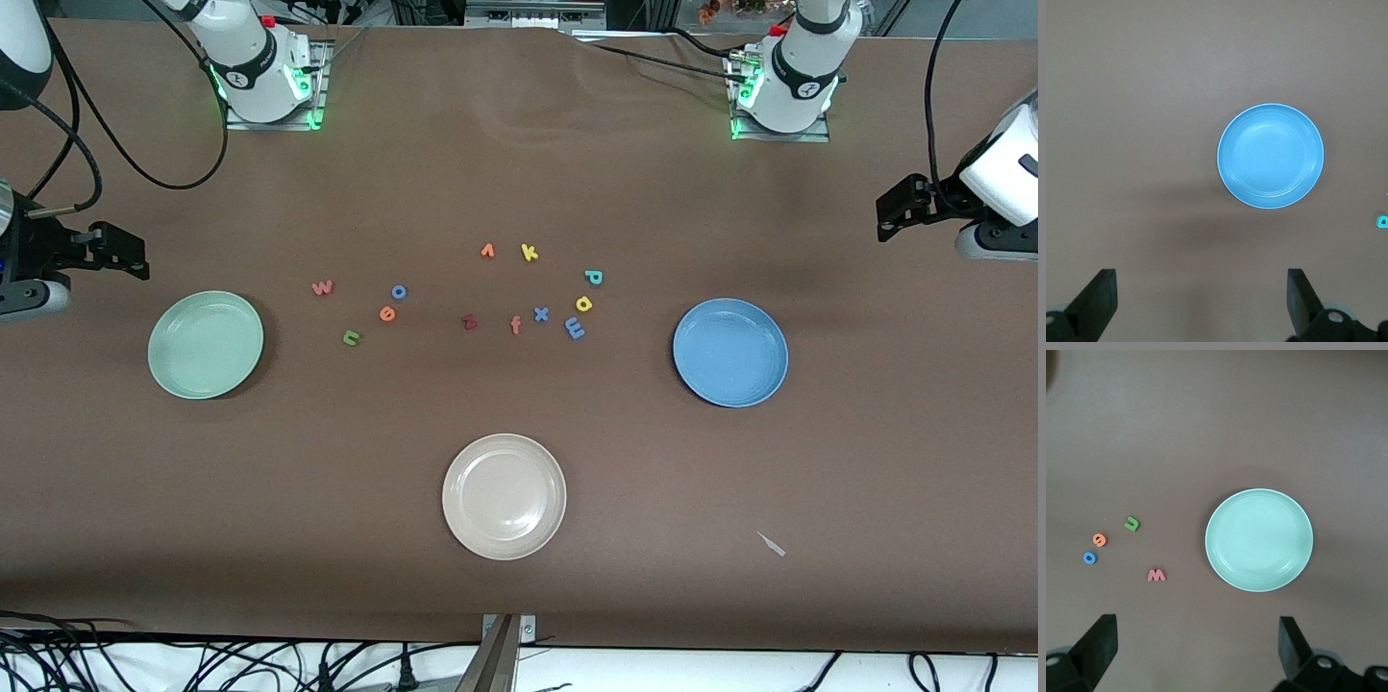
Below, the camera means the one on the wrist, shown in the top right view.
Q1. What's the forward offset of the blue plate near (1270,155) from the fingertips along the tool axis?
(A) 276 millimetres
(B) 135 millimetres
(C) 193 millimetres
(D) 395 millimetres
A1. (D) 395 millimetres

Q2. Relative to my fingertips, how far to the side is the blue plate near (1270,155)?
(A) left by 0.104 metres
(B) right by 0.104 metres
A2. (B) right by 0.104 metres

